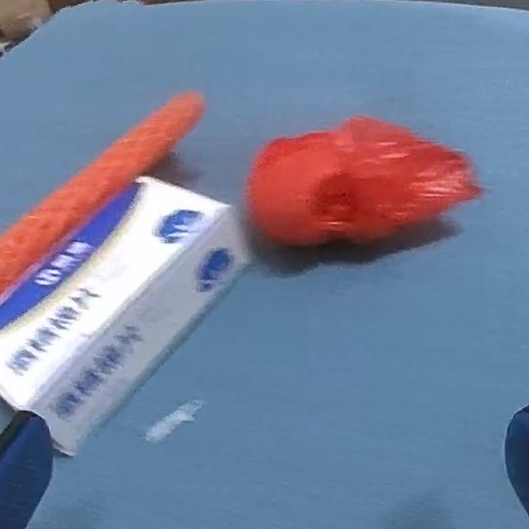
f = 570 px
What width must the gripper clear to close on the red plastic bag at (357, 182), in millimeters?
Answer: 44 millimeters
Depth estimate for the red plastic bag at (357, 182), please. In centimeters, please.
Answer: 19.4 centimeters
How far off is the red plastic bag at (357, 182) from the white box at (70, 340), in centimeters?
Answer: 11.0 centimeters
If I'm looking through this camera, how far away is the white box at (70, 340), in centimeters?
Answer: 17.2 centimeters
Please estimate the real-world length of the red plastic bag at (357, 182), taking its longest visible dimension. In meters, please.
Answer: 0.080 meters
